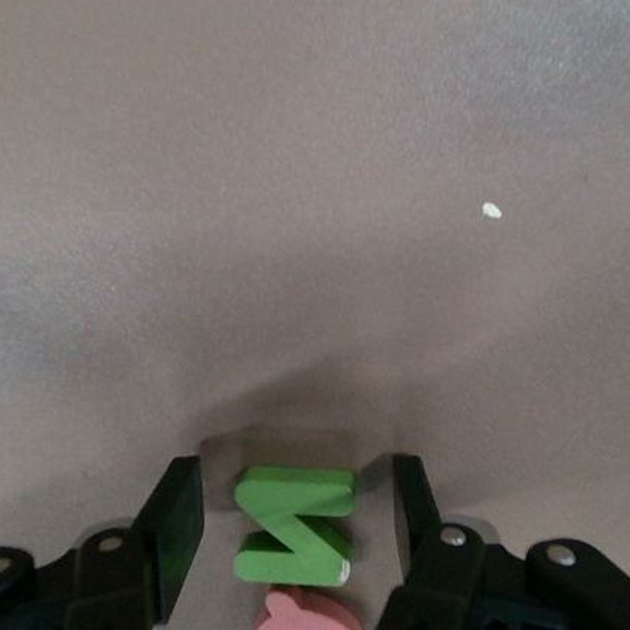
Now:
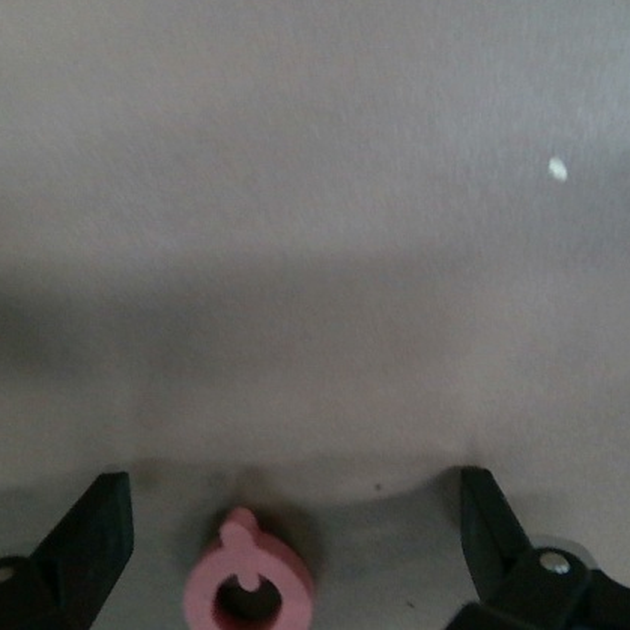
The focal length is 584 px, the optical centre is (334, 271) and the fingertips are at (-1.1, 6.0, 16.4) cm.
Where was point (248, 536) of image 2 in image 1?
[292, 601]
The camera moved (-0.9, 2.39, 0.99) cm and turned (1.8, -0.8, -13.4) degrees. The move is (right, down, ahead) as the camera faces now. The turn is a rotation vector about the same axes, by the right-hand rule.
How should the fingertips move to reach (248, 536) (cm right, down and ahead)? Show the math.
In image 1: (292, 601)
Lens distortion: small
With the camera's turn undone = (292, 601) rotated by (-1.8, 0.8, 13.4) degrees = (221, 607)
Disparity in y = 607 − 536 = 71 px
Pixels from centre = 607 − 271 = 336 px
Depth = (focal length × move down − pixels from centre × move ahead) / disparity = (584 × 2.39 − 336 × 0.99) / 71 = (1395.76 − 332.64) / 71 = 1063.12 / 71 = 15.0 cm
Right of the camera = (x − centre x) × depth / focal length = (248 − 334) × 15.0 / 584 = -2.2 cm
Down from the camera = (y − centre y) × depth / focal length = (536 − 271) × 15.0 / 584 = 6.8 cm
From the fingertips = (right, down, depth) − fingertips = (-2.2, 6.8, 15.0) − (-1.1, 6.0, 16.4) = (-1.1, 0.8, -1.4) cm
Between the fingers? yes
